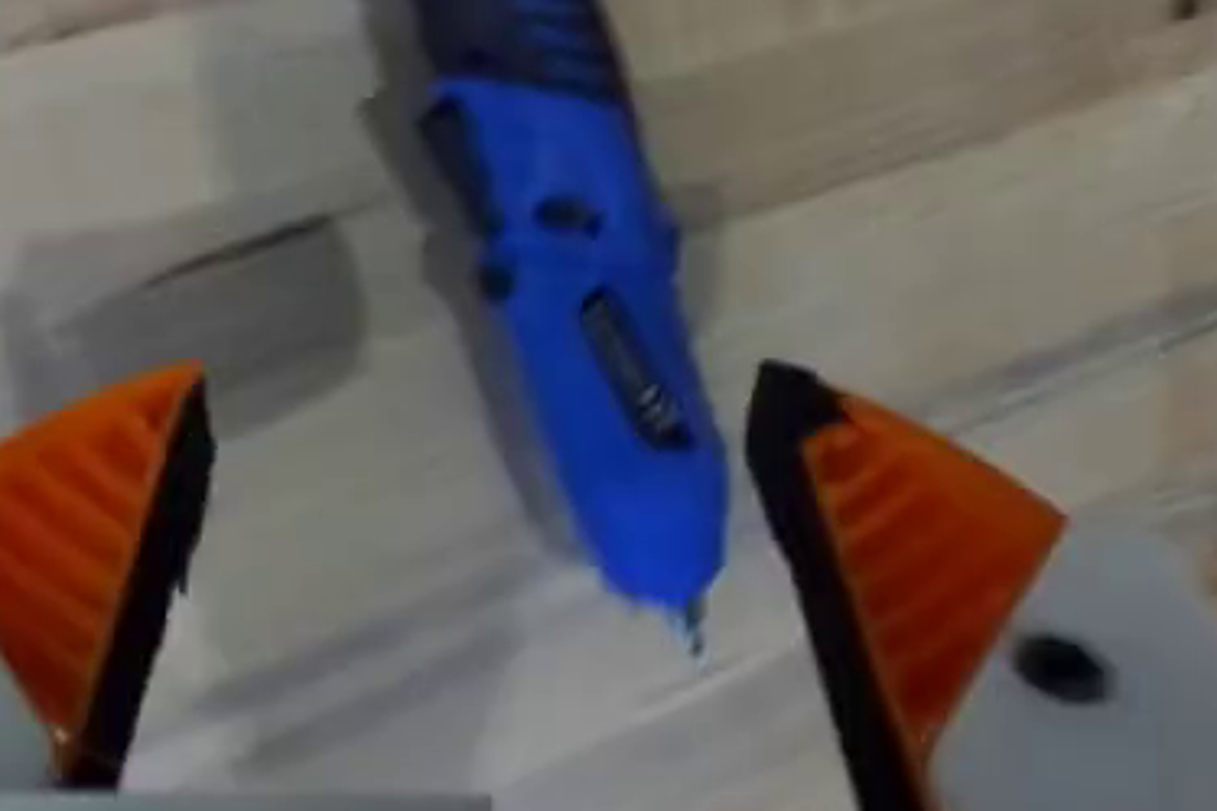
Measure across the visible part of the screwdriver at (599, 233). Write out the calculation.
Real span ≈ 4.9 cm
Endpoints: (479, 274), (664, 212)
Span in the image = sqrt((664 - 479)^2 + (274 - 212)^2) = 195 px
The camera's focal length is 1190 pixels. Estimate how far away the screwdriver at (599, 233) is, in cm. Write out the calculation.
Depth = focal length * real span / span in the image = 1190 * 4.9 / 195 = 29.9 cm
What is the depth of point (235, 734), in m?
0.33
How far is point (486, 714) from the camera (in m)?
0.35
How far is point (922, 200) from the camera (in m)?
0.37
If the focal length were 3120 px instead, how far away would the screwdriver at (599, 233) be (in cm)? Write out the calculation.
Depth = focal length * real span / span in the image = 3120 * 4.9 / 195 = 78.4 cm
